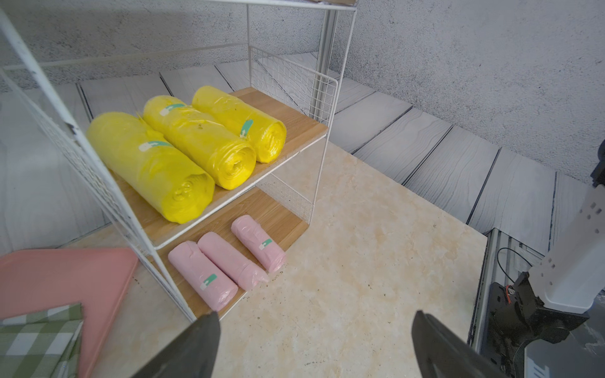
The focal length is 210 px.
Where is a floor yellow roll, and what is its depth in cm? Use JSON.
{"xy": [173, 184], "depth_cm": 17.6}
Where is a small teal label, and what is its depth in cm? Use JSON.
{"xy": [249, 122], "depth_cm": 25.1}
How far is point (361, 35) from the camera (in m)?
0.64
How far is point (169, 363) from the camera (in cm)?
6.3
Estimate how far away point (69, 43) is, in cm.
31.1
